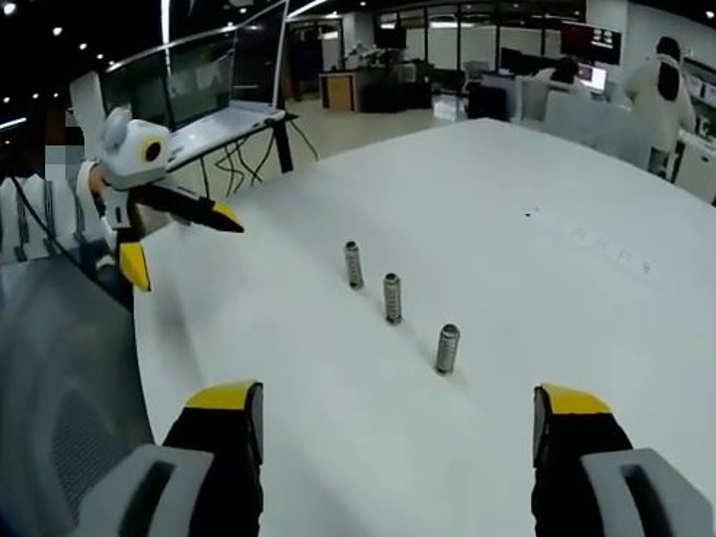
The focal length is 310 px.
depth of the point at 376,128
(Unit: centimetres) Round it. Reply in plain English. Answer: Around 363 centimetres.
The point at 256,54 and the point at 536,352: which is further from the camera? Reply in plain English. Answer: I think the point at 256,54.
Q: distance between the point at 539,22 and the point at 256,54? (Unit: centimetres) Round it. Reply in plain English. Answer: 541 centimetres or so.
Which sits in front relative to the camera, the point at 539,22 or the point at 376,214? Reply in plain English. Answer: Looks like the point at 376,214.
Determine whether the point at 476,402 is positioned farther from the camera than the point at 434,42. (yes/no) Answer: no
